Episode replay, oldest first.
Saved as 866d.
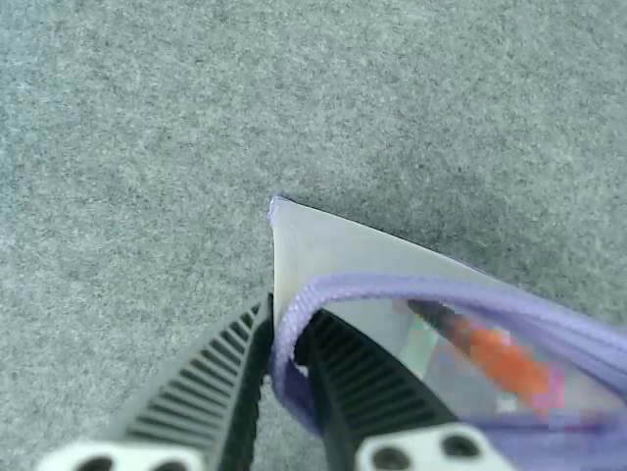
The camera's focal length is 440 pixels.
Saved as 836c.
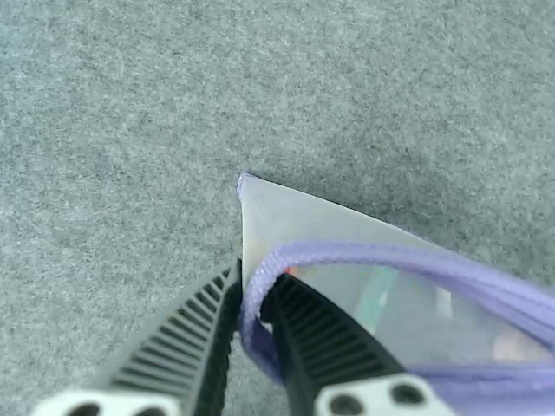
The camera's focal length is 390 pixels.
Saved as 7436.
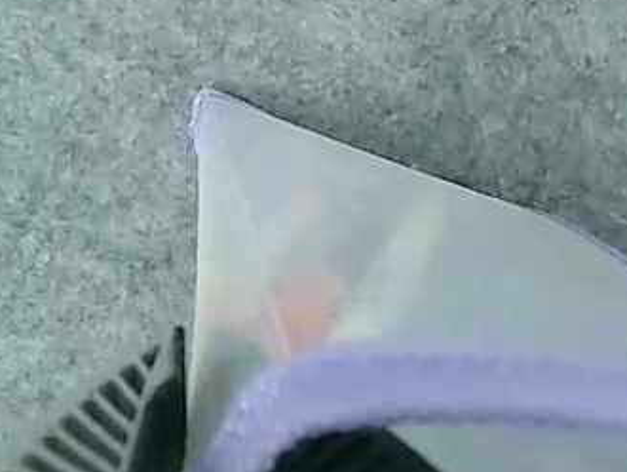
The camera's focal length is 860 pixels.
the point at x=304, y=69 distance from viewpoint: 11.4 inches.
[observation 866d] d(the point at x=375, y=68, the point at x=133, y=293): 9.0 inches.
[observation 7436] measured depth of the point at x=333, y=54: 11.5 inches.
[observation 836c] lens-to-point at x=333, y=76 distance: 12.6 inches.
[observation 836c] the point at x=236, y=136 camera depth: 11.9 inches.
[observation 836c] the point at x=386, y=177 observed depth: 12.6 inches.
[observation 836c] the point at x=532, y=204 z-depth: 13.3 inches.
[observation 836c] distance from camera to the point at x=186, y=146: 11.7 inches.
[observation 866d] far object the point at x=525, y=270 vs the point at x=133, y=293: The point at x=525, y=270.
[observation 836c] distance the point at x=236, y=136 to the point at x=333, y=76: 3.8 inches.
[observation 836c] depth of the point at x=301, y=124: 12.3 inches.
